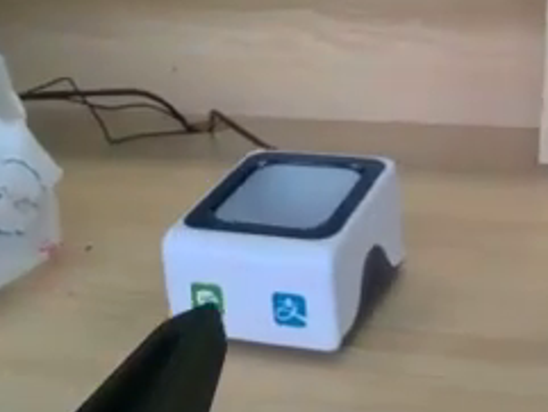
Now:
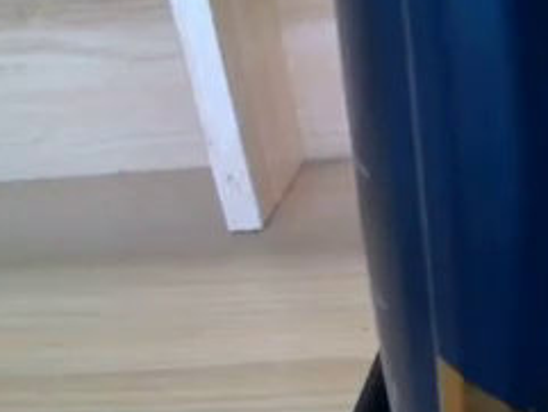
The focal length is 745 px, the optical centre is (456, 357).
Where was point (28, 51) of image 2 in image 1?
[406, 39]
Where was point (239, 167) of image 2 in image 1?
out of view
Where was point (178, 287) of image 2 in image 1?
[527, 188]
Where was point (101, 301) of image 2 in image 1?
[484, 190]
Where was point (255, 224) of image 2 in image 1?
out of view
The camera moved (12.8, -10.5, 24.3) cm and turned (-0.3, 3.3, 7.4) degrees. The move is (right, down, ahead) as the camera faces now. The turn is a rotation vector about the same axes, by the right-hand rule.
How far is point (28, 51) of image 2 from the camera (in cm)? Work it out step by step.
Match in image 1: (406, 39)
Lens distortion: small
Corrected for the turn = (406, 39) rotated by (0.3, -3.3, -7.4) degrees = (321, 44)
Disparity in x = 321 − 28 = 293 px
Pixels from centre = 321 − 456 = -135 px
Depth = (focal length × move right − pixels from centre × move ahead) ÷ disparity = (745 × 12.8 − (-135) × 24.3) ÷ 293 = (9536 − (-3280.5)) ÷ 293 = 12816.5 ÷ 293 = 43.7 cm
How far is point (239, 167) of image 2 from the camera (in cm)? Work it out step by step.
Match in image 1: out of view, so can't triangulate
Depth ≈ 36.0 cm
